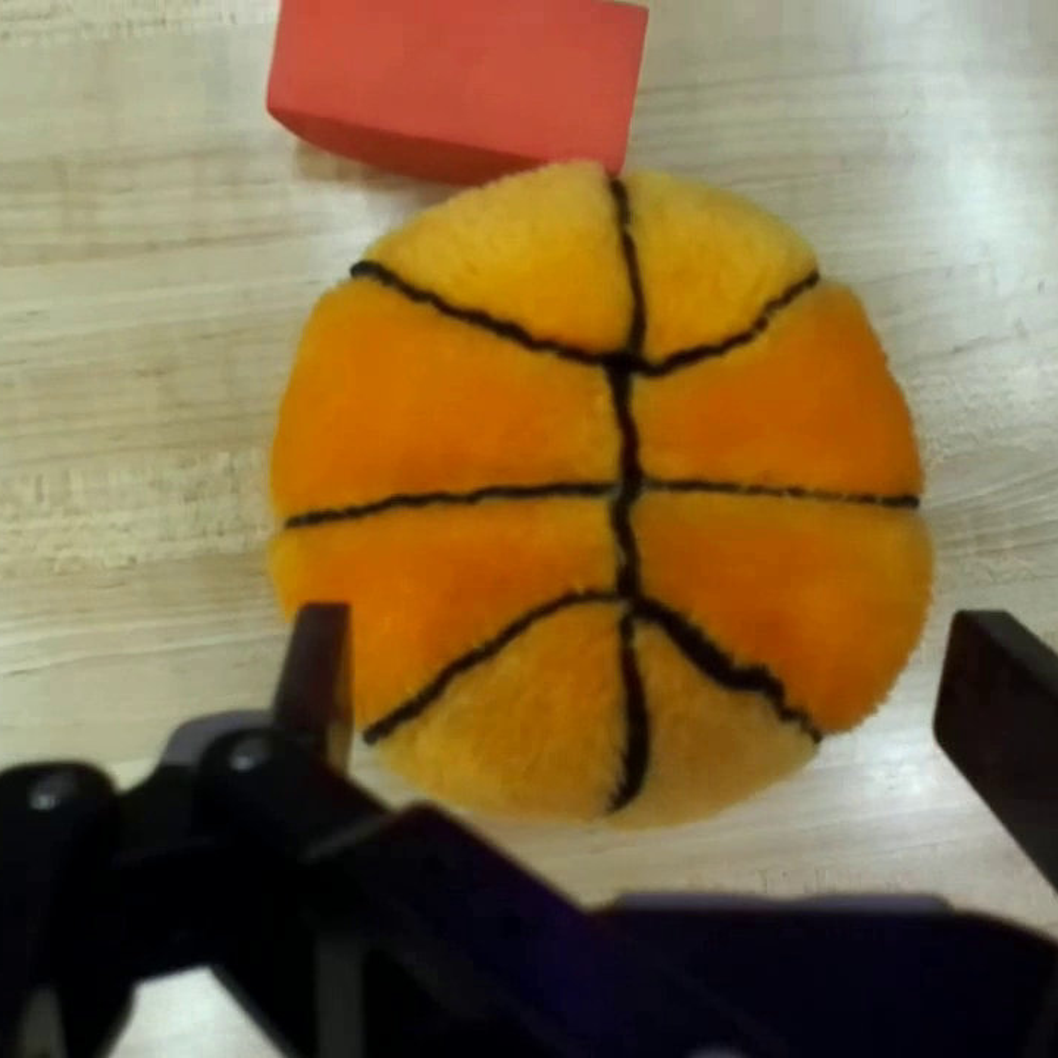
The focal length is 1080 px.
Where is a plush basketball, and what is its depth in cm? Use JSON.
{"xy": [595, 457], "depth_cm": 18.1}
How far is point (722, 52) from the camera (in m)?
0.277
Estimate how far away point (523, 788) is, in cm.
19.8
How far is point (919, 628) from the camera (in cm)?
20.5
